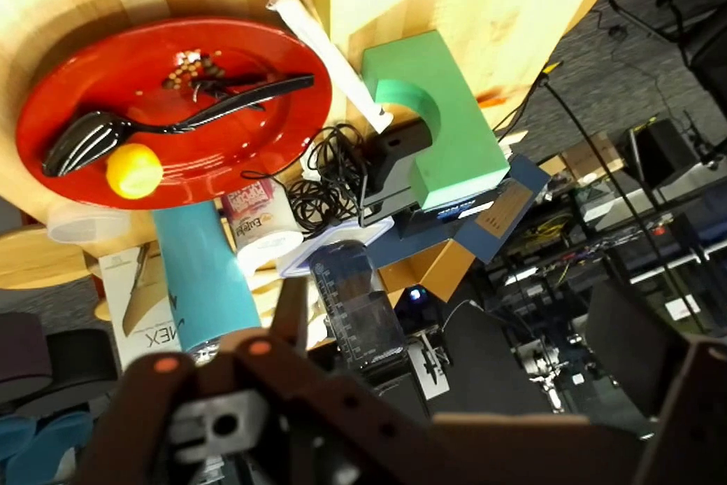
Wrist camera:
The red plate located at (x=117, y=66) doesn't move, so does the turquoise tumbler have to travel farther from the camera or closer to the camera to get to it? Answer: Closer.
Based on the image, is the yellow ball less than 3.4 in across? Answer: Yes.
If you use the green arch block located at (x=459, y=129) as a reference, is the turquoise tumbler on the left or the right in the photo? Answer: Left.
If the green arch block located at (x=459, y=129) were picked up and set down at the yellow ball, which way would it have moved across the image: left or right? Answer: Left.
